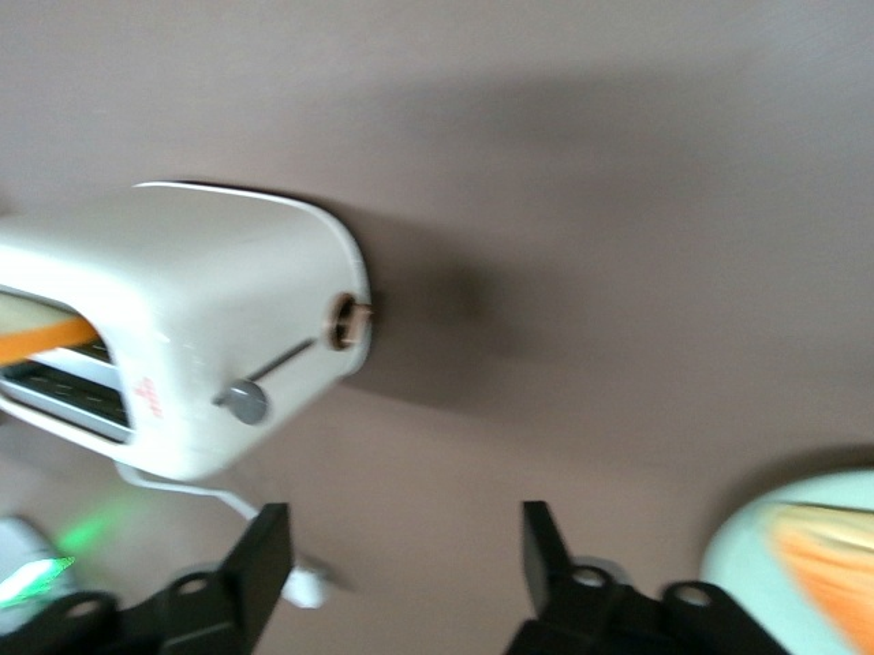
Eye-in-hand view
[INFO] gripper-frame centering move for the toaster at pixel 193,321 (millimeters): left: 110; up: 44
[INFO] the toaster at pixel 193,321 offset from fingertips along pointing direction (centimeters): 10.0
